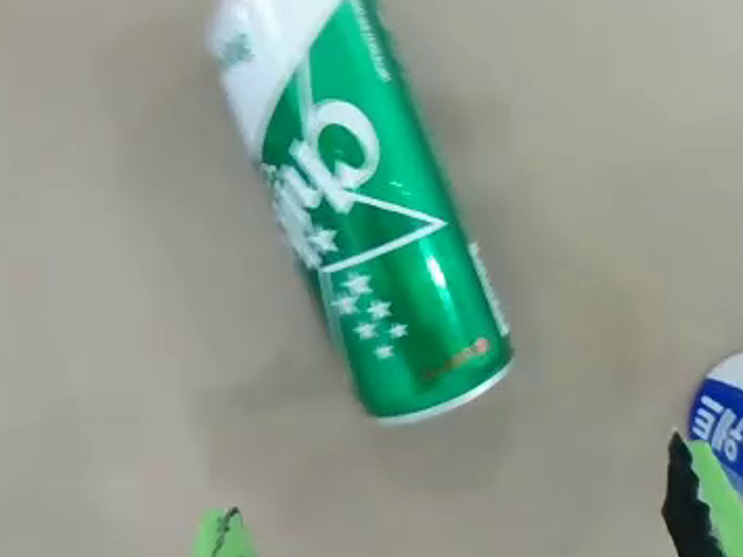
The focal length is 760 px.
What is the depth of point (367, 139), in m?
0.202
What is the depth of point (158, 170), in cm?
24.8
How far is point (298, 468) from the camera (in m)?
0.269
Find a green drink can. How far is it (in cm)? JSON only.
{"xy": [300, 42], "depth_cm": 19.8}
